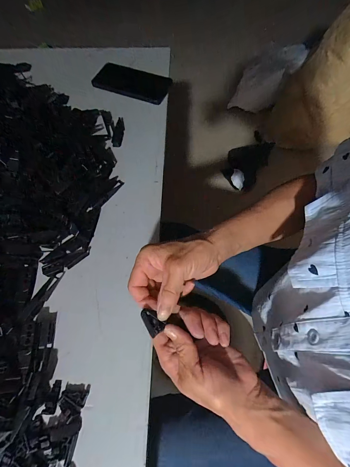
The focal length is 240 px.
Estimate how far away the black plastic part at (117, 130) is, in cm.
45.9
